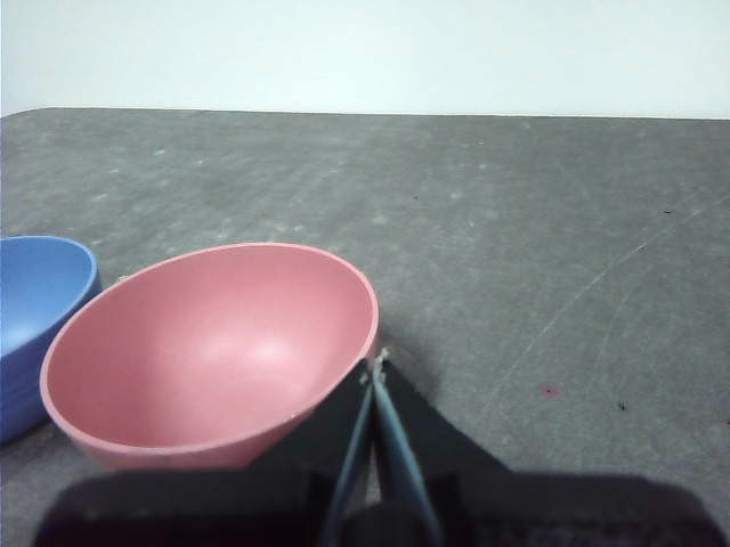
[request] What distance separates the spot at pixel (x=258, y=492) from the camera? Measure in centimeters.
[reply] roughly 5.5 cm
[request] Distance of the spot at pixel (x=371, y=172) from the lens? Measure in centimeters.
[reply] roughly 58.2 cm
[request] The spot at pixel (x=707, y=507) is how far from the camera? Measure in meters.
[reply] roughly 0.228 m
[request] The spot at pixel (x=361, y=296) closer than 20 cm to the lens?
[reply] no
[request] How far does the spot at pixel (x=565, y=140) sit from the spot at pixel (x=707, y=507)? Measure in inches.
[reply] roughly 19.3 in
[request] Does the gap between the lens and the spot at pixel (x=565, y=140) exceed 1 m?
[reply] no
